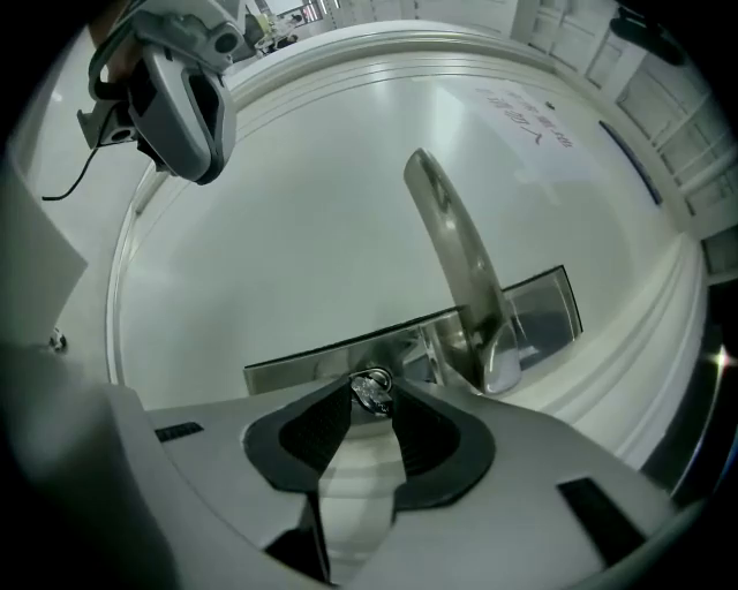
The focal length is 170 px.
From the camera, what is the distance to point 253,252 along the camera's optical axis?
177 millimetres

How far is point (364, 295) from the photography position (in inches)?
5.81

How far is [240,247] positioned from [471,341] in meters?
0.25

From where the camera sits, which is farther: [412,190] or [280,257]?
[280,257]

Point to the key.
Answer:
(373, 390)

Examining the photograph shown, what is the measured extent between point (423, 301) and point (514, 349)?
0.08 metres

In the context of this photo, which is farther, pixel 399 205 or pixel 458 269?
pixel 399 205

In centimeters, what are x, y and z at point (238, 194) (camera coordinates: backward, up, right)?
(-20.3, 14.9, -20.0)

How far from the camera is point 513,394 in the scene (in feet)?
0.35

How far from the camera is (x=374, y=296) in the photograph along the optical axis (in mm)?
146

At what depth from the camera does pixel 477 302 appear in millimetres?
72

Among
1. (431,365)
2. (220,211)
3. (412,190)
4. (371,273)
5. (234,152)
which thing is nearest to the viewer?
(412,190)

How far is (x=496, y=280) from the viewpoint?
0.224 feet

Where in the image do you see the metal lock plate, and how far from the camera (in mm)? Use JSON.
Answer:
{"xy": [306, 370], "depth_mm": 139}

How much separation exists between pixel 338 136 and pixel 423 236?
0.19 metres

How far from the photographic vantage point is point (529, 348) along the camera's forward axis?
4.38 inches

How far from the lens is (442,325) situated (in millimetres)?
127

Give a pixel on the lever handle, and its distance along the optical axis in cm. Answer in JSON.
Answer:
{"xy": [456, 266], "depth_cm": 8.0}

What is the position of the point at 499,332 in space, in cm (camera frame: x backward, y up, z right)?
(-6.3, -1.7, 5.5)

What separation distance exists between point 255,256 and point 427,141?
0.803 ft
